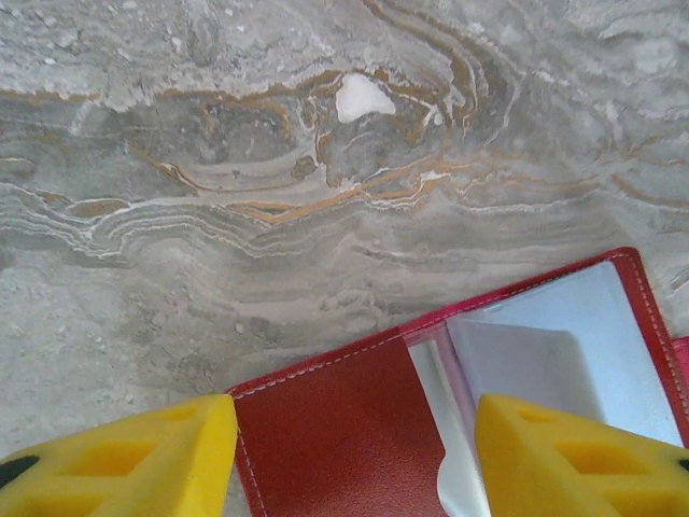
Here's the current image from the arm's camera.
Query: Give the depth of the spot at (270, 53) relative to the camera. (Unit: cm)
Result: 14.6 cm, roughly.
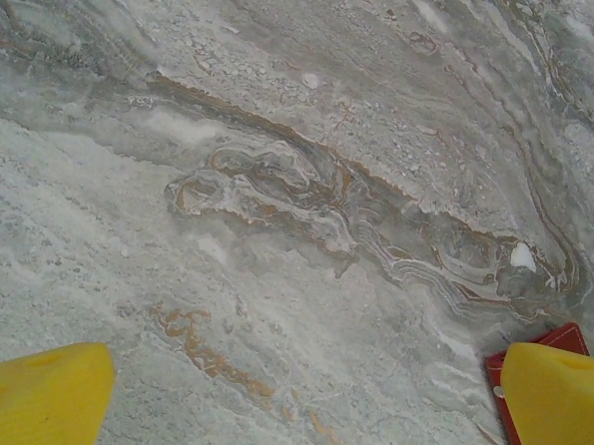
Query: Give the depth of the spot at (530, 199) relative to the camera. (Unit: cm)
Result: 26.9 cm, roughly.
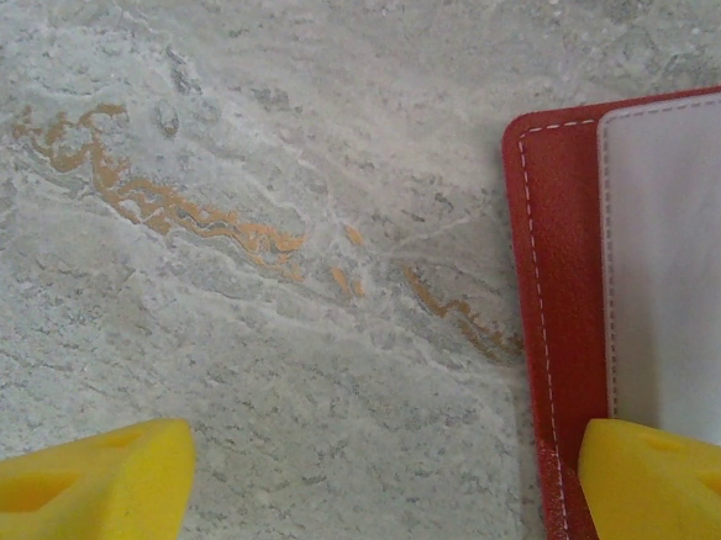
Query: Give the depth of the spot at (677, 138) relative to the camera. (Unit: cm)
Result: 8.7 cm, roughly.
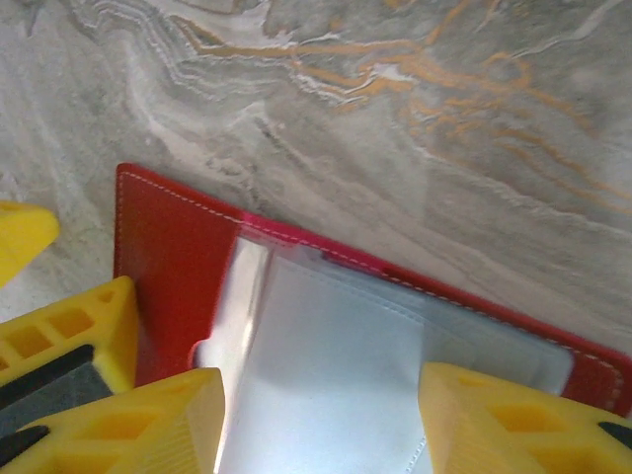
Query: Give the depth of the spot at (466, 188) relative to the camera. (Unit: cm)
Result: 8.8 cm, roughly.
